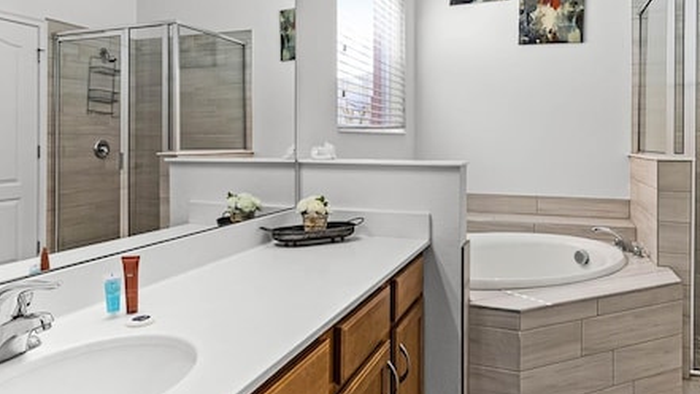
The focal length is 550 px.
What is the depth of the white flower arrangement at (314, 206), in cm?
199.4
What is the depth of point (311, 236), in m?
1.945
